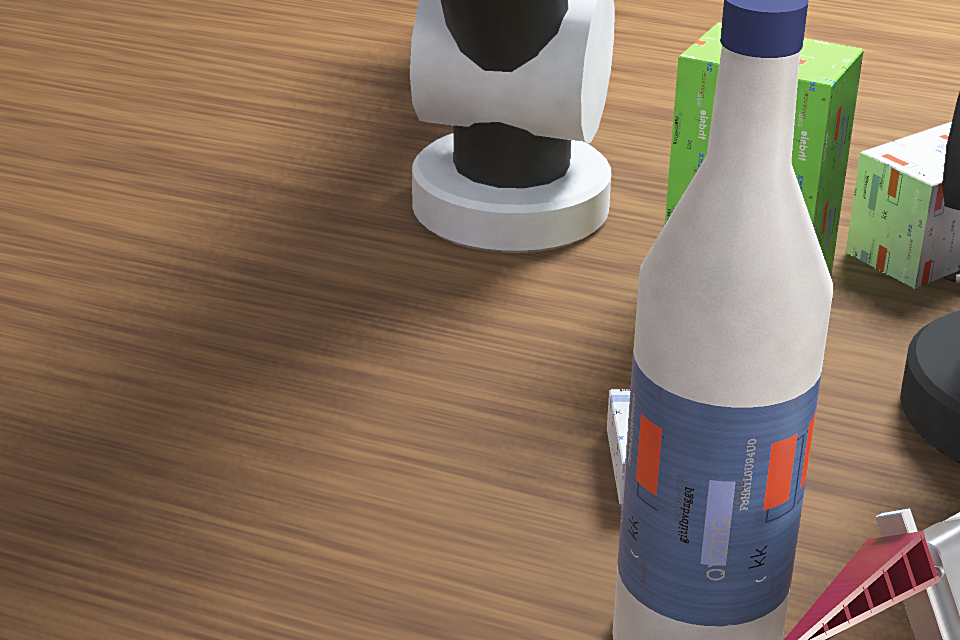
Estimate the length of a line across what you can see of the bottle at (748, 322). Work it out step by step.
Physical span ≈ 7.4 cm
Opposite edges: (636, 314), (827, 329)
Span in pixels = √((827 − 636)² + (329 − 314)²) = 192 px
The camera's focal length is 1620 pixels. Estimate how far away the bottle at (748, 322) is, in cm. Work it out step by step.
Depth = focal length × physical span / span in pixels = 1620 × 7.4 / 192 = 62.4 cm
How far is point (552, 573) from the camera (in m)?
0.772
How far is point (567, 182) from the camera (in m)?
1.064
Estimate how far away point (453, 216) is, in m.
1.048
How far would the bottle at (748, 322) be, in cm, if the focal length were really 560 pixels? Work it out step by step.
Depth = focal length × physical span / span in pixels = 560 × 7.4 / 192 = 21.6 cm
